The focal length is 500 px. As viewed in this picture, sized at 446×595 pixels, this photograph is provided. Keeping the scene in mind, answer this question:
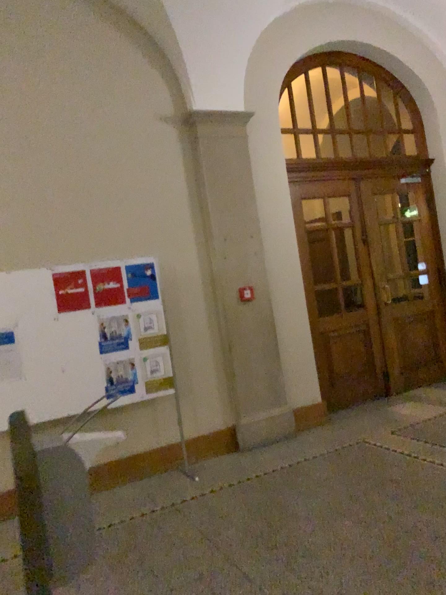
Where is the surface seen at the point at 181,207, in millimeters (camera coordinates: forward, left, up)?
(4848, 397, 819)

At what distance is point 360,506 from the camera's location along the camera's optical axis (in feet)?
10.5

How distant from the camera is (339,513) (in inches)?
124

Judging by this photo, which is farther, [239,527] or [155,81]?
[155,81]

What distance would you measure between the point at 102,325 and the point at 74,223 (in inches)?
37.9

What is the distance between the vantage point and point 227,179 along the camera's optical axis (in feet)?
16.2

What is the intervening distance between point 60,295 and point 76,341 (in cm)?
40

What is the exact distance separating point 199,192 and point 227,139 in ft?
2.07

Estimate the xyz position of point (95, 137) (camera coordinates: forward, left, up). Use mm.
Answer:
(4508, 1148, 1393)

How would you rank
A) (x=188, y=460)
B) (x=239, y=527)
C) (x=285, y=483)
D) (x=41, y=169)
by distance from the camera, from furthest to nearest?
1. (x=188, y=460)
2. (x=41, y=169)
3. (x=285, y=483)
4. (x=239, y=527)

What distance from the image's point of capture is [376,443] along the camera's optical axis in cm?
432

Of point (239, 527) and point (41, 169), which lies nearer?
point (239, 527)

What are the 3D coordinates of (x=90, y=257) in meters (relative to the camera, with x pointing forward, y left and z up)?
(4.42, 1.17, 0.29)

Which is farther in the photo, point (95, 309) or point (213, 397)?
point (213, 397)

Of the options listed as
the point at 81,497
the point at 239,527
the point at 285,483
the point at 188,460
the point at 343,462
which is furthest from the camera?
the point at 188,460

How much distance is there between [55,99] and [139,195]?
1080 millimetres

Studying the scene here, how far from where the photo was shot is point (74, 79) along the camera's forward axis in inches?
175

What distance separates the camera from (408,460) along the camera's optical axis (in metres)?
3.85

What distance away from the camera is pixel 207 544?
3.02 m

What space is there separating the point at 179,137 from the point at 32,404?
110 inches

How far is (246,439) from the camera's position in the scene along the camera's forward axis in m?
4.78

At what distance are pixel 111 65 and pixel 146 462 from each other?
3.65 metres

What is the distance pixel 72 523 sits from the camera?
2.86 feet
